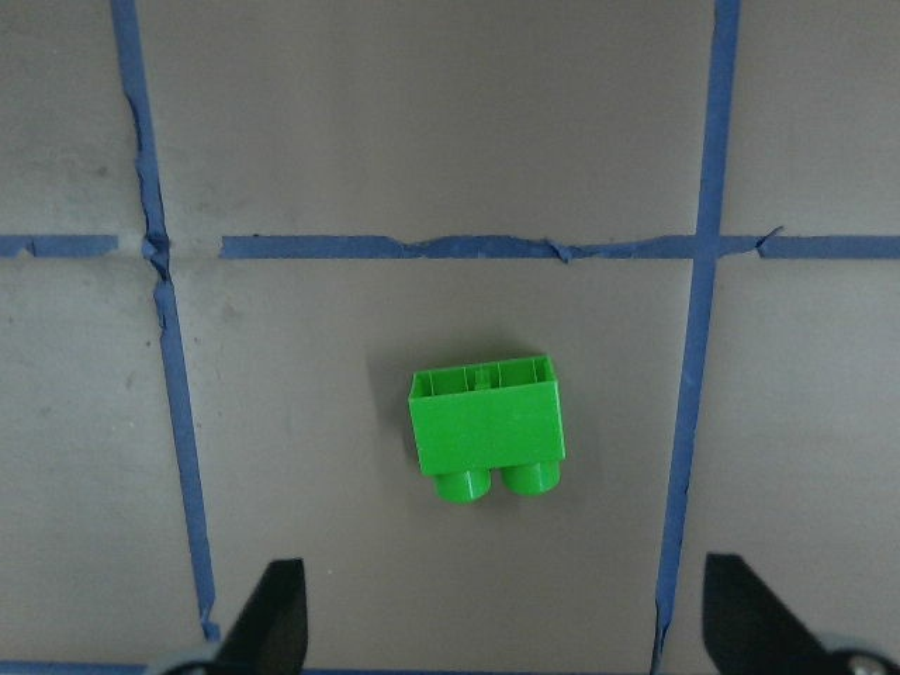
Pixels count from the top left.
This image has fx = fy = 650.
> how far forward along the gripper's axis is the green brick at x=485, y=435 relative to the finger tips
11.7 centimetres
